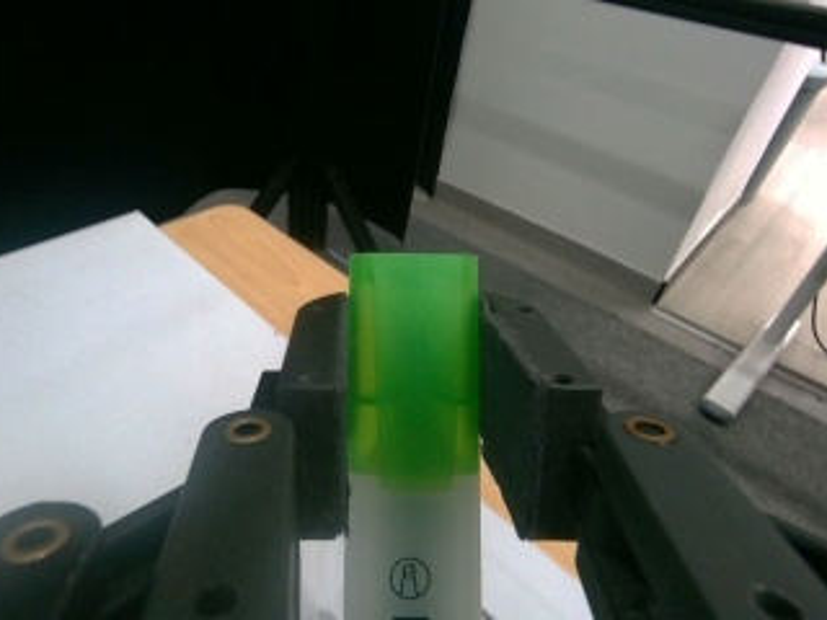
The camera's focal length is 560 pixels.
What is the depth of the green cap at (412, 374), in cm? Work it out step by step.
Physical size ≈ 3.5 cm
Edges: (412, 254), (412, 484)
Size in the image = 484 - 254 = 230 px
Depth = focal length * physical size / size in the image = 560 * 3.5 / 230 = 8.5 cm
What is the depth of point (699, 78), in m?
1.246
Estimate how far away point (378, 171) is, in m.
1.345
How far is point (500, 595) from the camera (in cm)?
26.0
